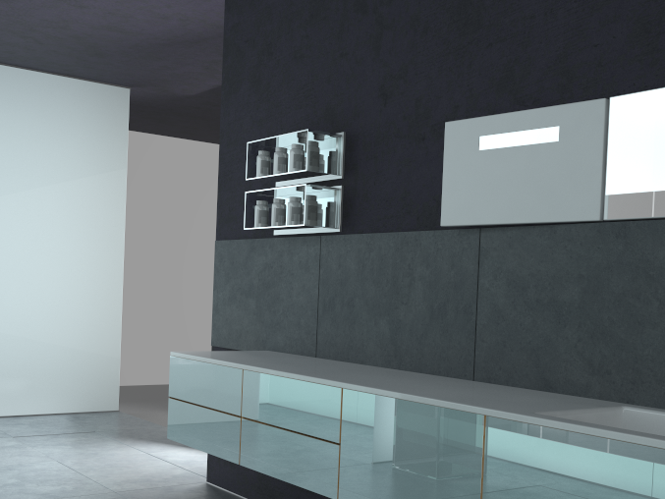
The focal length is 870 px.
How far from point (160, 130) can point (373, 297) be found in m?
8.79

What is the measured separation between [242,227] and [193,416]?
1655mm

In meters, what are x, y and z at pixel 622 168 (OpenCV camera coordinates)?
(1.23, -0.34, 3.69)

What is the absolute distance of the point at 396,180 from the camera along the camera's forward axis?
4.99m

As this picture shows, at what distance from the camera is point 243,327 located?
6.27 m

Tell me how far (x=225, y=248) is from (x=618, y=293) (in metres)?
3.52

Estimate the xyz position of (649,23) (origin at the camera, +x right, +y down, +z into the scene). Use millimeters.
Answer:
(1333, -948, 3684)

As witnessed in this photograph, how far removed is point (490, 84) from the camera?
4.43 meters

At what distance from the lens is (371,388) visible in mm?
3852

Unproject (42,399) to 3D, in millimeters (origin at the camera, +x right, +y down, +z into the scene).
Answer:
(-3220, 1670, 9737)

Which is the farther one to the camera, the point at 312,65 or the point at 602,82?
the point at 312,65

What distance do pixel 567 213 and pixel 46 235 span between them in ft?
23.8

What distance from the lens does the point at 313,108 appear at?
573 cm

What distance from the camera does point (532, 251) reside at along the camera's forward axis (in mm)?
4087

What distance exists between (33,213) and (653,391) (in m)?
7.81

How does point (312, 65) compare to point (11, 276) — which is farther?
point (11, 276)

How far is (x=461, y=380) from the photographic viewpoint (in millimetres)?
4343

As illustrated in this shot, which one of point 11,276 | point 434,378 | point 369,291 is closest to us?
point 434,378

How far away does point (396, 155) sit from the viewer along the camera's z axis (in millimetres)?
5006

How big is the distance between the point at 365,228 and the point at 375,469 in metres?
1.78

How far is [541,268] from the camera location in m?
4.03

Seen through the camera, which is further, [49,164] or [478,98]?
[49,164]

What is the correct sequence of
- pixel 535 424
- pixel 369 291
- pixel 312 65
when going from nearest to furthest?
pixel 535 424 → pixel 369 291 → pixel 312 65
